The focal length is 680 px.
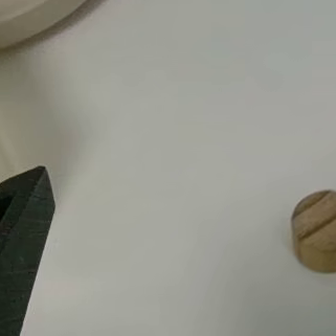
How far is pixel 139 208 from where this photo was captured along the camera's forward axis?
1.124ft

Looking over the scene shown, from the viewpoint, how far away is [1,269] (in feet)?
0.324

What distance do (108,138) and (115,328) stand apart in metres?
0.107

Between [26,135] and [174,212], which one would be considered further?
[26,135]

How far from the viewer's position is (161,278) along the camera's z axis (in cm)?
31.9

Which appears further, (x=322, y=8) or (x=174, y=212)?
(x=322, y=8)

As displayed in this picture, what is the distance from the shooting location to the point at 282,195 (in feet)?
1.090

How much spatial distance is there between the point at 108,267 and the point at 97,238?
17mm

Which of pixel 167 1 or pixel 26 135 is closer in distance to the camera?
pixel 26 135

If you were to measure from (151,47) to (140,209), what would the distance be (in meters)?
0.107

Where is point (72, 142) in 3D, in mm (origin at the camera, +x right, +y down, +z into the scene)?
(-49, -13, 373)

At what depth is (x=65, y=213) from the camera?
349 mm

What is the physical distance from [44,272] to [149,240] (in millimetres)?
53

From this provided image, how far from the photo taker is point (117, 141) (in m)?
0.368

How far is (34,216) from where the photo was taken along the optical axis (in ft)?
0.376

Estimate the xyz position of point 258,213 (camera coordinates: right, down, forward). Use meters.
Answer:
(0.044, 0.022, 0.329)

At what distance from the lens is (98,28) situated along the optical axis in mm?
416

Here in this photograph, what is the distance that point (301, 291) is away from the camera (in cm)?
30.2

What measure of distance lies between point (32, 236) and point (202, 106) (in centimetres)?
26.4

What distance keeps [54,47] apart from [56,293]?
15.7cm

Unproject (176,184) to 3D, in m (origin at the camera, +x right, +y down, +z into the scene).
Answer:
(0.005, 0.009, 0.347)

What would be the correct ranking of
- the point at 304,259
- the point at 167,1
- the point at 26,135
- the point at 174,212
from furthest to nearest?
1. the point at 167,1
2. the point at 26,135
3. the point at 174,212
4. the point at 304,259

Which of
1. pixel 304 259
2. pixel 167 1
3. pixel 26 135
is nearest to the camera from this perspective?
pixel 304 259
